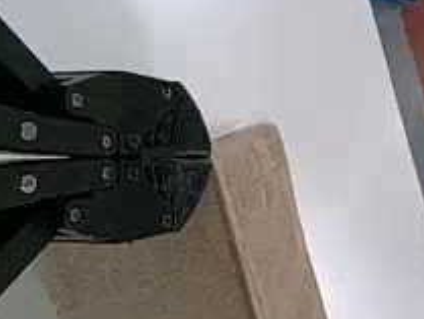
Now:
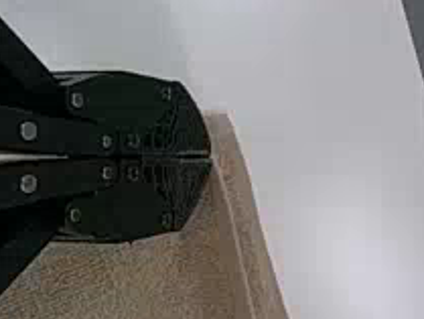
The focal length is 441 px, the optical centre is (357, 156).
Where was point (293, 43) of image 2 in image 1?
[319, 74]
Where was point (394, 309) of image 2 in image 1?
[386, 268]
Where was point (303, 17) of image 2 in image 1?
[324, 55]
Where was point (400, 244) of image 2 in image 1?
[389, 220]
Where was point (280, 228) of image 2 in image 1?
[316, 205]
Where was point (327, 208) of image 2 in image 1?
[343, 192]
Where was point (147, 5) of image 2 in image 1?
[237, 52]
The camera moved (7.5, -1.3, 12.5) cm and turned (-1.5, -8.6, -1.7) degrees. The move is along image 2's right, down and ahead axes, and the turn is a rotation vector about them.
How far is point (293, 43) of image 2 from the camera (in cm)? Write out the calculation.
In image 1: (319, 74)
Lens distortion: small
With the camera's turn undone = (319, 74) rotated by (1.5, 8.6, 1.7) degrees = (388, 62)
Parallax in x = 388 − 293 = 95 px
Pixels from centre = 388 − 357 = 31 px
Depth = (focal length × move right − pixels from centre × move ahead) ÷ parallax = (441 × 7.5 − 31 × 12.5) ÷ 95 = (3307.5 − 387.5) ÷ 95 = 2920 ÷ 95 = 30.7 cm
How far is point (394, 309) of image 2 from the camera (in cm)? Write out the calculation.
In image 1: (386, 268)
Lens distortion: small
With the camera's turn undone = (386, 268) rotated by (1.5, 8.6, 1.7) degrees = (450, 260)
Parallax in x = 450 − 394 = 56 px
Pixels from centre = 450 − 357 = 93 px
Depth = (focal length × move right − pixels from centre × move ahead) ÷ parallax = (441 × 7.5 − 93 × 12.5) ÷ 56 = (3307.5 − 1162.5) ÷ 56 = 2145 ÷ 56 = 38.3 cm
